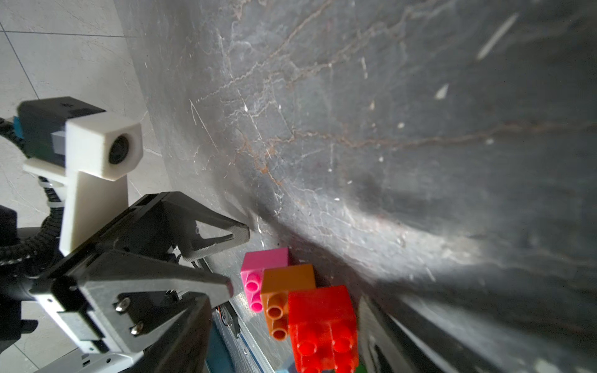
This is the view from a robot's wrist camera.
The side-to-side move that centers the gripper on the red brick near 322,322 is 16mm right.
